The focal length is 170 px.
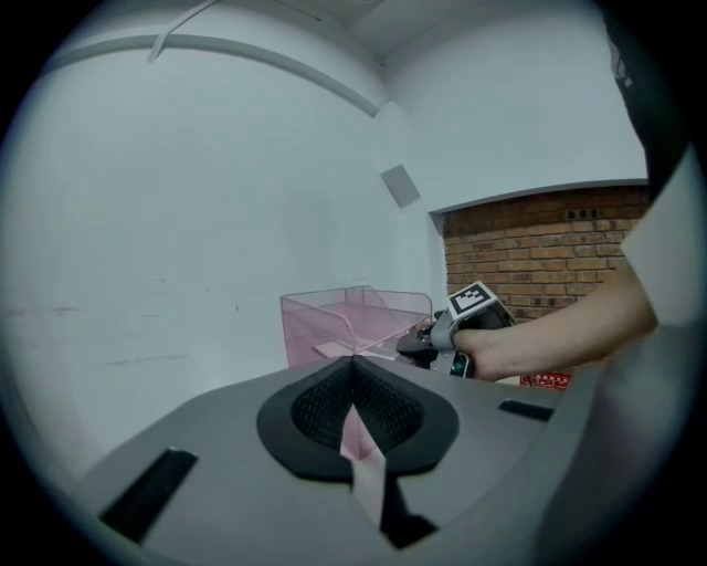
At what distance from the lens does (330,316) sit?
9.22 inches

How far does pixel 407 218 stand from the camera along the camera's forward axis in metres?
0.877

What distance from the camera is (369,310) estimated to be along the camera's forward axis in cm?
49.9

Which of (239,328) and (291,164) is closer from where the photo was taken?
(239,328)

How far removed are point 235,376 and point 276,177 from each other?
63.4cm

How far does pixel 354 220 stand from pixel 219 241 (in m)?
0.502

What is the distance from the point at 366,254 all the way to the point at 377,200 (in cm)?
30.0

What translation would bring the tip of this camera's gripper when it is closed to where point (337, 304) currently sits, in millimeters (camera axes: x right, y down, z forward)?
(-53, 28, 452)

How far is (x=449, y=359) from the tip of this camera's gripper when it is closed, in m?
0.142

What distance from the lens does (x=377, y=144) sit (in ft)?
2.602

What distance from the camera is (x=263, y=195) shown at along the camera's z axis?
1.475 ft

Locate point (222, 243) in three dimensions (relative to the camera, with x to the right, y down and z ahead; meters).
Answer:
(-0.350, -0.101, 0.384)

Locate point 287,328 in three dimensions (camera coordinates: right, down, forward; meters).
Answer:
(-0.167, 0.129, 0.418)

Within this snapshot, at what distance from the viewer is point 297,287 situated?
20.71 inches

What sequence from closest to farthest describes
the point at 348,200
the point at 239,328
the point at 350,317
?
the point at 239,328 → the point at 350,317 → the point at 348,200

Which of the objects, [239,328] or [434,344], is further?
[239,328]

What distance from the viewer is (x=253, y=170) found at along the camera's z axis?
0.422 m

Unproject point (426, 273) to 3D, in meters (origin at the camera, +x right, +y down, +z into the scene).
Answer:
(0.392, -0.036, 0.811)

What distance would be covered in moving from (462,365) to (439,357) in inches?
1.26

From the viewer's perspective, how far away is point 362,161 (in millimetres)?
724

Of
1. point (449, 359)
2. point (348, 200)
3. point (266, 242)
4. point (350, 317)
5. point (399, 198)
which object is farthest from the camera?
point (399, 198)

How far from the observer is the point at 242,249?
42.0cm

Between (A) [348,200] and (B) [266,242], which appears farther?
(A) [348,200]

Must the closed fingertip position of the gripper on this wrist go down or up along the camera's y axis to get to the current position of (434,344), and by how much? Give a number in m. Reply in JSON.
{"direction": "down", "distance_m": 0.032}

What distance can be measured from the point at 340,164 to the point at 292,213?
34.9 centimetres

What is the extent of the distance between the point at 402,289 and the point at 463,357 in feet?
2.401

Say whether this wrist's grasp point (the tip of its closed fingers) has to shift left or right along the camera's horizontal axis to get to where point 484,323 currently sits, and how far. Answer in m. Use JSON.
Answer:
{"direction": "right", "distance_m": 0.173}
